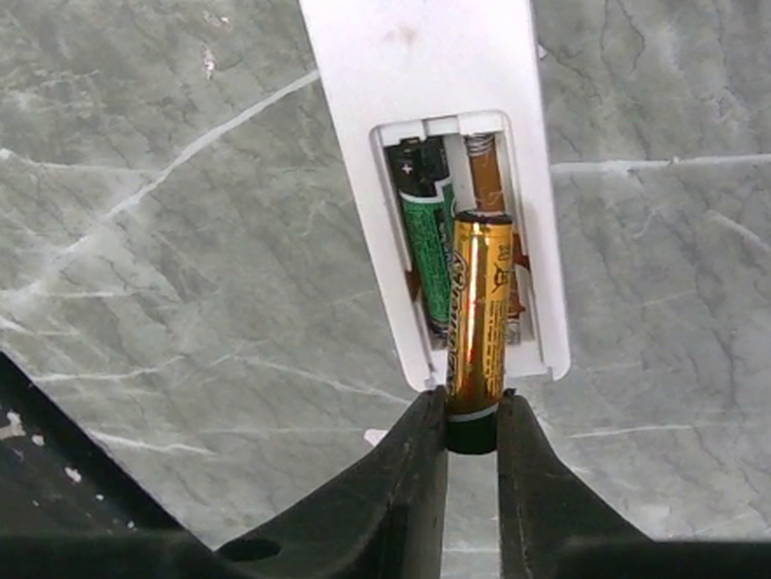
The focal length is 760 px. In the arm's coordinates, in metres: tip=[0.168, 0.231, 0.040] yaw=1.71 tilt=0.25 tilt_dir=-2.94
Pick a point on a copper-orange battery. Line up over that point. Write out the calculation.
Copper-orange battery: pixel (479, 230)
Where the gripper would land: (479, 312)
Offset right in the picture ≈ 0.003 m
Offset up in the picture ≈ 0.041 m
Picture right, in the arm's axes = (cos(yaw), sin(yaw)) = (cos(1.71), sin(1.71)) = (-0.139, 0.990)
Picture up, in the arm's axes = (-sin(yaw), cos(yaw)) = (-0.990, -0.139)
Move = offset right · picture right + offset up · picture up = 0.003 · (-0.139, 0.990) + 0.041 · (-0.990, -0.139) = (-0.041, -0.003) m
Goal = tip + move = (0.168, 0.231) + (-0.041, -0.003) = (0.127, 0.228) m
Length of the move = √((-0.041)² + (-0.003)²) = 0.041 m
Lined up before moving (within 0.02 m)? 0.041 ≥ 0.02, so no
